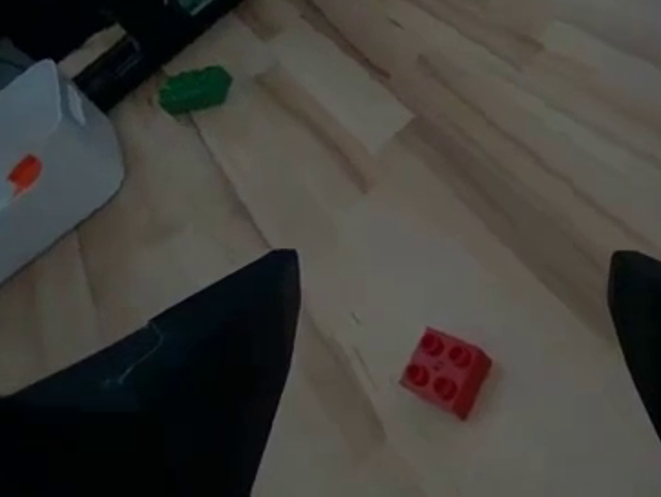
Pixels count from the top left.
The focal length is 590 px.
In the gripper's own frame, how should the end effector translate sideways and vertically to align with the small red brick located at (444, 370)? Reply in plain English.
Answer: The alignment correction needed for the small red brick located at (444, 370) in the gripper's own frame is 0.8 cm right and 13.4 cm down.
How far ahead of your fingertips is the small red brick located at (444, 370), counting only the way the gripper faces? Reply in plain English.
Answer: Projected onto the approach axis, the distance from the fingertips to the small red brick located at (444, 370) comes to 13.7 cm.
